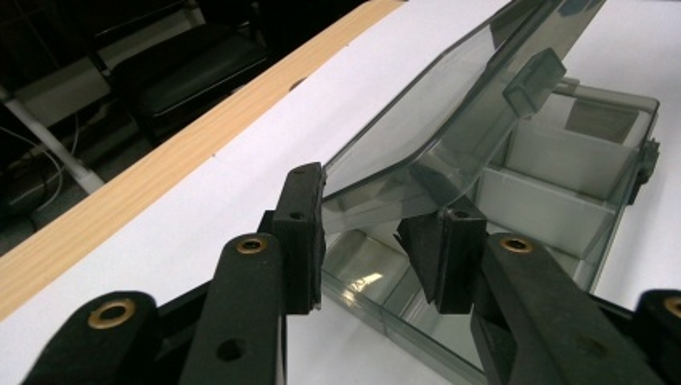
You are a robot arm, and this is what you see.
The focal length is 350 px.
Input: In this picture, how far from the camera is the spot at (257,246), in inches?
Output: 2.9 inches.
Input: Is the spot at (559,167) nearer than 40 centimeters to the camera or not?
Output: Yep.
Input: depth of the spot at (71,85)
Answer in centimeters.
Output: 126.3 centimeters.
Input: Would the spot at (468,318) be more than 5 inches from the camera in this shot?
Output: Yep.
